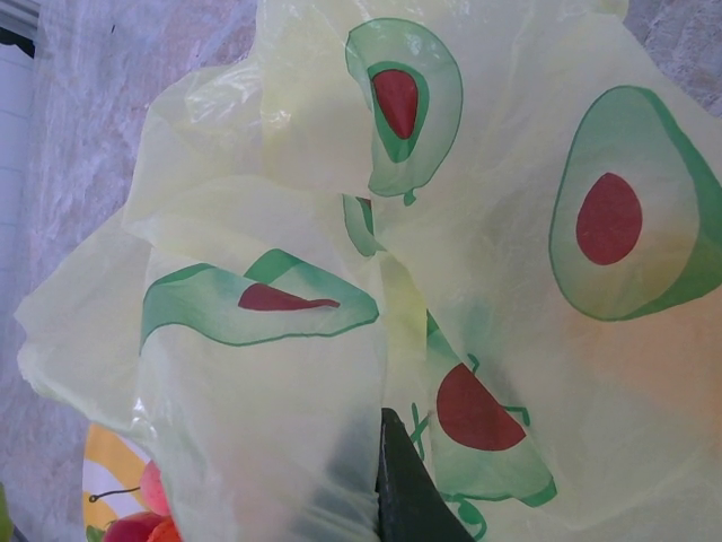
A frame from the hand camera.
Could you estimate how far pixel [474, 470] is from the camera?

20.0 centimetres.

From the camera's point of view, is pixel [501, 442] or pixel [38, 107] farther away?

Pixel [38, 107].

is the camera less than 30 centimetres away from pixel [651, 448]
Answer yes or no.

Yes.

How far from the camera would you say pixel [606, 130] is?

18.5 centimetres.

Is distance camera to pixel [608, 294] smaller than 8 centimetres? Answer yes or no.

No.

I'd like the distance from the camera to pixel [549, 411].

18.9 centimetres.

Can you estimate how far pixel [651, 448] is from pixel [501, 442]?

5.8 centimetres.

